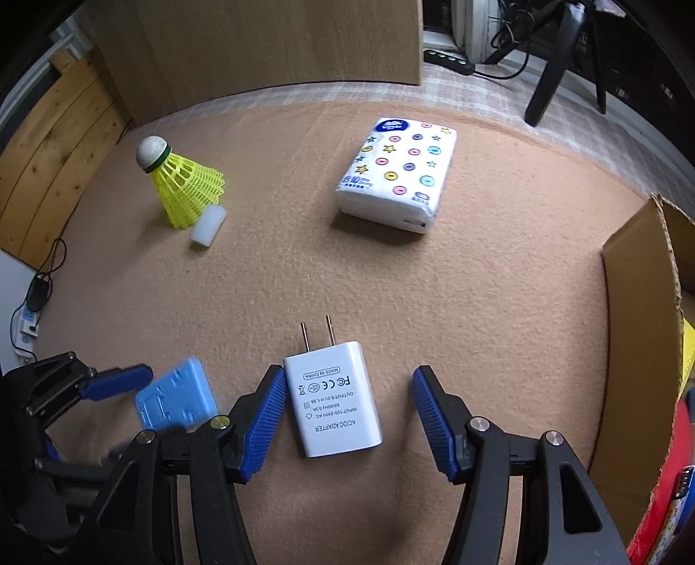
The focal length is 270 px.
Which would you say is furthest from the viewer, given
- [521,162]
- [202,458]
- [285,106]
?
[285,106]

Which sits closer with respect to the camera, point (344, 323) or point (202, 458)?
point (202, 458)

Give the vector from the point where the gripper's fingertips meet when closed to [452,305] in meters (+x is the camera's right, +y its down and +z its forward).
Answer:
(0.052, -0.034, 0.001)

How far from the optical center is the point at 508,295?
0.413 ft

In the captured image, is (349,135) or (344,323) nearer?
(344,323)

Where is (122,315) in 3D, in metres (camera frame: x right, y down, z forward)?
(-0.203, 0.013, 0.177)

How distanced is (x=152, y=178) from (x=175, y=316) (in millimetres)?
107

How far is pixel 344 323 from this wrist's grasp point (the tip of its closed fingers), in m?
0.027

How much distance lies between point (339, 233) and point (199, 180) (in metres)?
0.122

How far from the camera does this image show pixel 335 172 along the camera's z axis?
170 mm

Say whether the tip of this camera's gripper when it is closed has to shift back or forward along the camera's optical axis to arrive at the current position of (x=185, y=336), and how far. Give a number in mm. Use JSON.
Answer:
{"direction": "forward", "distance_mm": 26}

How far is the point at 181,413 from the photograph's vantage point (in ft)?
0.420

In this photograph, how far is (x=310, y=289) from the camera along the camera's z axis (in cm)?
14.8

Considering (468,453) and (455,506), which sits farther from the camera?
(455,506)

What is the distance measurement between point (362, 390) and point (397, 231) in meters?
0.089

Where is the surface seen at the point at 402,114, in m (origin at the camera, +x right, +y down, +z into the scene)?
(0.043, -0.152, 0.176)

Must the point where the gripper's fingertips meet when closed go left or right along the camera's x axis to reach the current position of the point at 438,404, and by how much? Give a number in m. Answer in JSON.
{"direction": "right", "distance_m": 0.030}

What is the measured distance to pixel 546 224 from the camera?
0.433 ft

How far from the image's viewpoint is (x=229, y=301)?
6.13 inches

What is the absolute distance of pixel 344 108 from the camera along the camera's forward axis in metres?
0.192

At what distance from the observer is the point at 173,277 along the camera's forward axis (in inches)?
6.80

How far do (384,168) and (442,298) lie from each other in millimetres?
75

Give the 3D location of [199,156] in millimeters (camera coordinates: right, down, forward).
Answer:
(-154, -150, 216)

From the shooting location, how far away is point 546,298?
0.395 feet

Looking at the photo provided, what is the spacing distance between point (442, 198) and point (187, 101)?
1.363 ft

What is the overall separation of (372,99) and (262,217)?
0.514 feet

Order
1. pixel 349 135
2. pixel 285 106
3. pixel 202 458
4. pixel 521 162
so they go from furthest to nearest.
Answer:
pixel 285 106 > pixel 349 135 > pixel 521 162 > pixel 202 458
